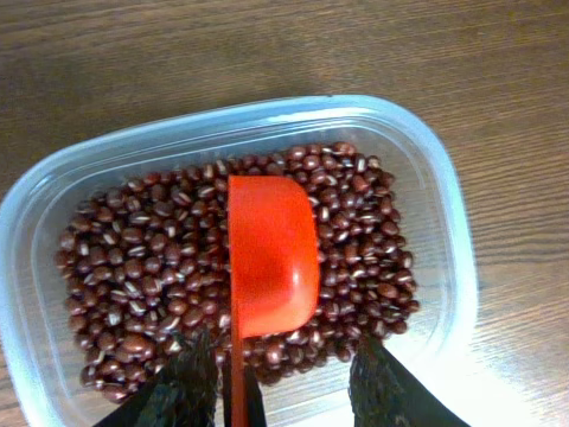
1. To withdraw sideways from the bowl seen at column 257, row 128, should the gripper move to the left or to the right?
right
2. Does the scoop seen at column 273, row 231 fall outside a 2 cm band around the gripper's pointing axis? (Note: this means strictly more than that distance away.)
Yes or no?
no
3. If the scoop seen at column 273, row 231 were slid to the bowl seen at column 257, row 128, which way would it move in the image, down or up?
up
